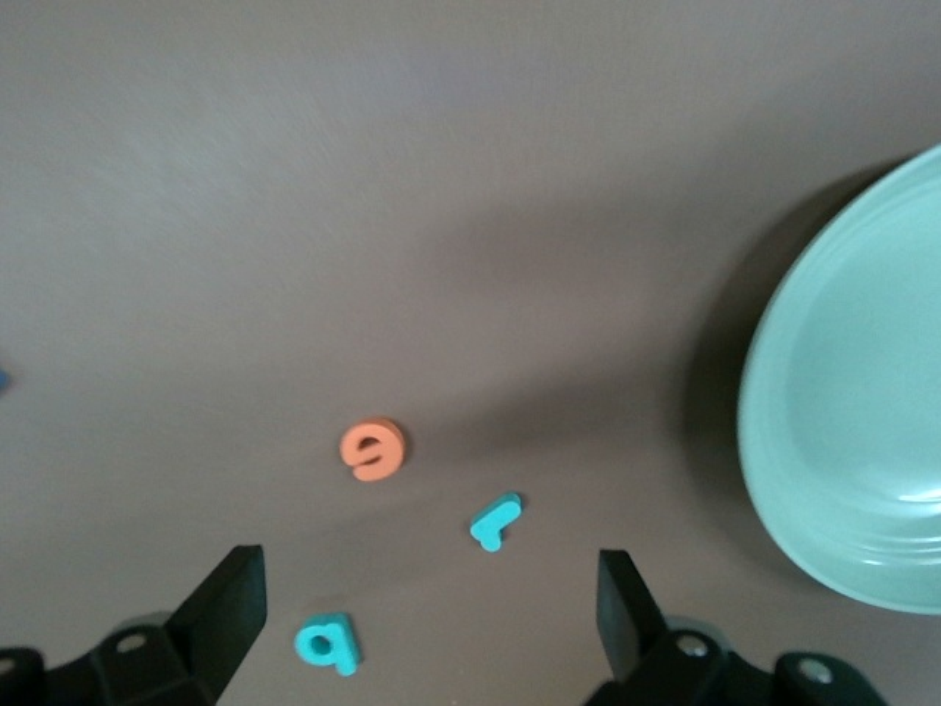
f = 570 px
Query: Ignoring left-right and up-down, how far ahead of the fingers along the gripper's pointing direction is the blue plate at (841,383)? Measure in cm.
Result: Looks like 7.1cm.
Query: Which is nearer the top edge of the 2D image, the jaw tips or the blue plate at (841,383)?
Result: The blue plate at (841,383) is closer to the top edge than the jaw tips.
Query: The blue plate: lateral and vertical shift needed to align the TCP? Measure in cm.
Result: Jog 16.2cm to the right and 4.0cm up.
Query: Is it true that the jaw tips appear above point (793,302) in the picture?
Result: No.
